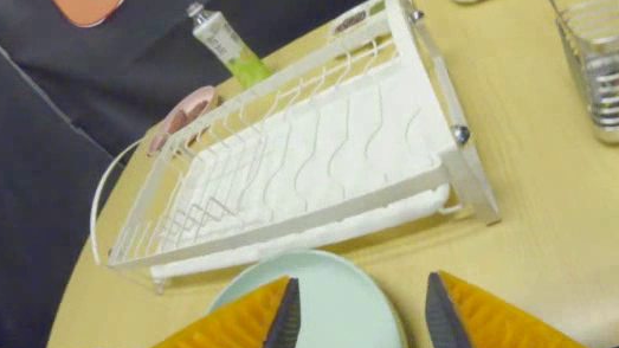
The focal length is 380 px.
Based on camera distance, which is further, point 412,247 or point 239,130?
point 239,130

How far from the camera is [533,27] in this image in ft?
1.17

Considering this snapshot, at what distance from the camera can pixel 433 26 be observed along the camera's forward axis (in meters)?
0.49

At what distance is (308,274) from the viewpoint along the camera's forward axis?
0.28m

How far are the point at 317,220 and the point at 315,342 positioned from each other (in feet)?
0.34

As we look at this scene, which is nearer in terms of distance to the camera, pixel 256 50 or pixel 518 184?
pixel 518 184

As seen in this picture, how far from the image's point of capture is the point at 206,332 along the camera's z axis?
0.11 metres

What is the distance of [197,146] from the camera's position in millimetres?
606

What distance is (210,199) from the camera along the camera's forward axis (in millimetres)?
439

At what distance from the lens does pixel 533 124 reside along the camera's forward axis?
0.27 metres

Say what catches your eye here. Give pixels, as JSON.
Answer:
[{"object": "white wire dish rack", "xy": [307, 153]}]

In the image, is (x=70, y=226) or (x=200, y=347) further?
(x=70, y=226)

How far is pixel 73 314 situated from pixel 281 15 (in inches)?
32.45

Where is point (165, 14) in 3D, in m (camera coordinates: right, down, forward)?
(-0.366, -0.424, 0.802)

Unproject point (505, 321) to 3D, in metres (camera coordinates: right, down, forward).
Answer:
(0.059, 0.056, 0.101)

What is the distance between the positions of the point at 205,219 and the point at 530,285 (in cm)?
35.6

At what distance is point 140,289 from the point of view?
46.0 cm
